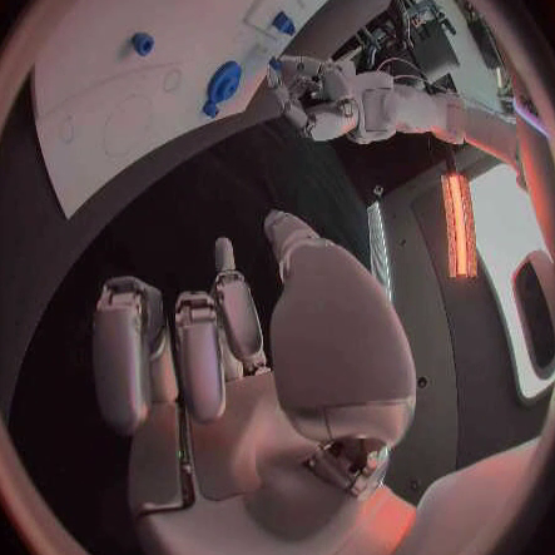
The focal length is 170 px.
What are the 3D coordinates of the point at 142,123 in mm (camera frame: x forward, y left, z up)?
(122, 153, 141)

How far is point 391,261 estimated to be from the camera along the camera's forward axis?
6.323 feet

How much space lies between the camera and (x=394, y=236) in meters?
2.072

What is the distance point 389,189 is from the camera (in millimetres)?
2491

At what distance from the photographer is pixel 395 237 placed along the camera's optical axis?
2048 mm

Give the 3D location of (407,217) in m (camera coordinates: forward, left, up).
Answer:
(2.015, -1.936, 0.703)

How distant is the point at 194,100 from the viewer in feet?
0.566

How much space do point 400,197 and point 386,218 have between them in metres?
0.452

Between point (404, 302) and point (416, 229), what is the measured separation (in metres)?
0.925

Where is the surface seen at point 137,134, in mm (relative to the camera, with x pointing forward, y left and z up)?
(127, 163, 134)

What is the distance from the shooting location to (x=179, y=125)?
0.617ft

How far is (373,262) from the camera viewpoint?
2.121 m

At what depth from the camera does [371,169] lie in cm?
240.3

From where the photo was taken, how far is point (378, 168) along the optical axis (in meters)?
2.355
